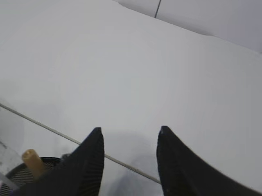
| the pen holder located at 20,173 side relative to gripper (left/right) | Left. |
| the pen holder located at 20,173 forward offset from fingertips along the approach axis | 4.5 centimeters. |
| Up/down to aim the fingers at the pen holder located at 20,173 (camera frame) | Down. |
